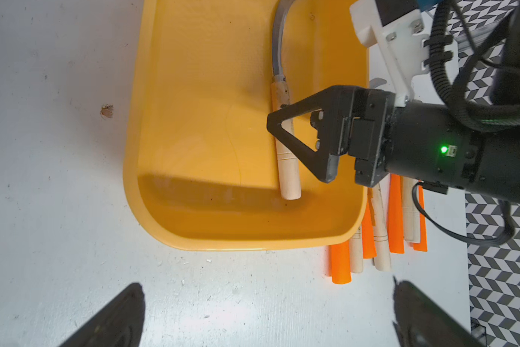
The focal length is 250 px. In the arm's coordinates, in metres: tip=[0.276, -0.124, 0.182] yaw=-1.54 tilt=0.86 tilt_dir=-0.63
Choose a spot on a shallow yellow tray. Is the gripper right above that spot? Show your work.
Shallow yellow tray: pixel (206, 61)
Where the gripper would land: (171, 243)
Gap right in the picture ≈ 0.050 m
Gap up in the picture ≈ 0.158 m
Picture right, in the arm's axes = (cos(yaw), sin(yaw)) = (cos(-1.54), sin(-1.54)) = (0.031, -1.000)
Picture up, in the arm's axes = (-sin(yaw), cos(yaw)) = (1.000, 0.031)
Move = gap right * picture right + gap up * picture up = 0.050 * (0.031, -1.000) + 0.158 * (1.000, 0.031) = (0.160, -0.045) m
New position = tip + move = (0.276, -0.124) + (0.160, -0.045) = (0.436, -0.169) m
Distance to move = sqrt(0.160^2 + (-0.045)^2) = 0.166 m
Lined up (within 0.02 m)? 0.166 >= 0.02, so no
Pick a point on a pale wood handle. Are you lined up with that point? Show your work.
Pale wood handle: pixel (287, 174)
Where the gripper would land: (171, 243)
Gap right in the picture ≈ 0.141 m
Gap up in the picture ≈ 0.048 m
Picture right, in the arm's axes = (cos(yaw), sin(yaw)) = (cos(-1.54), sin(-1.54)) = (0.031, -1.000)
Picture up, in the arm's axes = (-sin(yaw), cos(yaw)) = (1.000, 0.031)
Move = gap right * picture right + gap up * picture up = 0.141 * (0.031, -1.000) + 0.048 * (1.000, 0.031) = (0.052, -0.140) m
New position = tip + move = (0.276, -0.124) + (0.052, -0.140) = (0.328, -0.264) m
Distance to move = sqrt(0.052^2 + (-0.140)^2) = 0.149 m
Lined up (within 0.02 m)? 0.149 >= 0.02, so no
